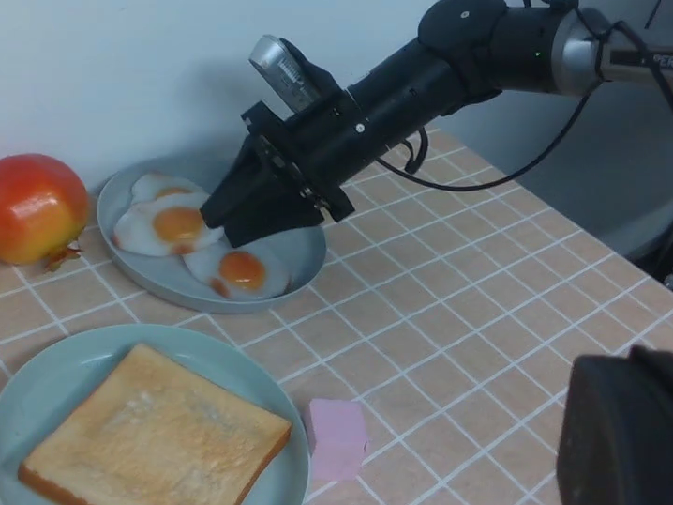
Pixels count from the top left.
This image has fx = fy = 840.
How wide should I open the fingers to get around the pink cube? (Unit: meters) Number only.
Answer: 0.04
What's the as-the-crow-flies distance from the grey-blue plate at pixel <64, 372> to the pink cube at pixel <335, 423>? (Unit: meters) Number only.
Answer: 0.17
